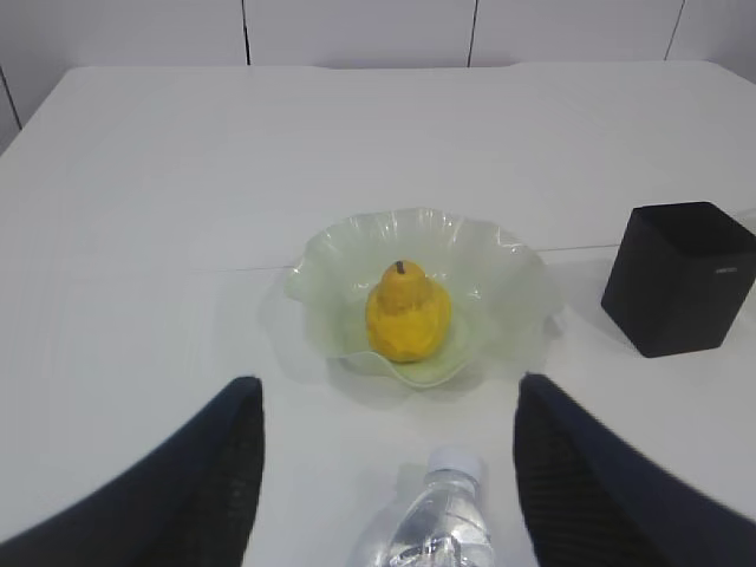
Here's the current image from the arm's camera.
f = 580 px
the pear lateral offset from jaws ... Right 1.8 centimeters.
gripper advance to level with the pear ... 28.7 centimeters.
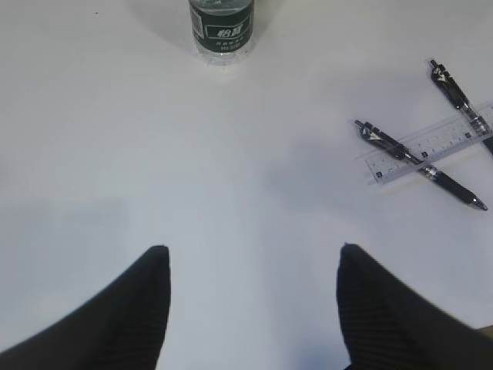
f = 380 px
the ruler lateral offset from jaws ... Right 18.9 centimeters.
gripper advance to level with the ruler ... 26.9 centimeters.
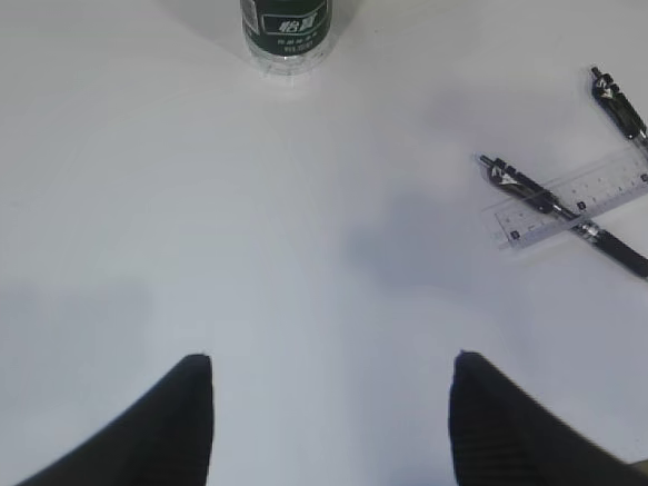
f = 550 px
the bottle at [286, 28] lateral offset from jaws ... Left 2.6 centimeters.
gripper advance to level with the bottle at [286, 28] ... 26.0 centimeters.
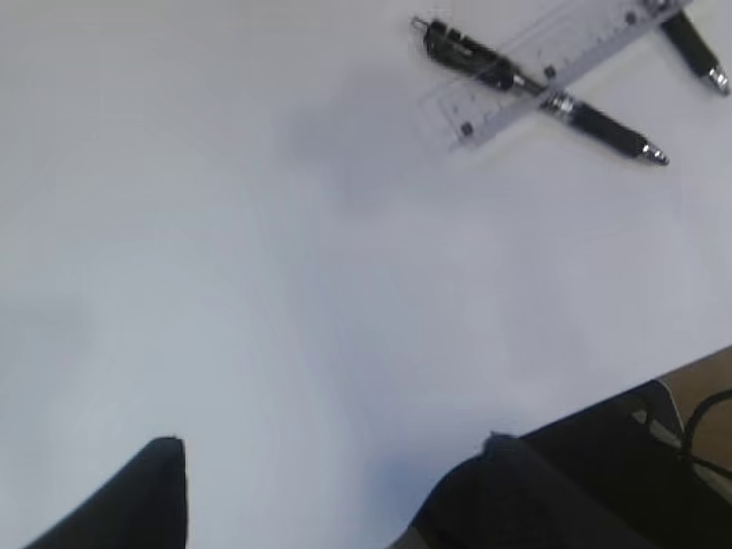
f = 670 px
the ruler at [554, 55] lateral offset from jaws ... Right 11.5 centimeters.
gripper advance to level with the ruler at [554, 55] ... 27.0 centimeters.
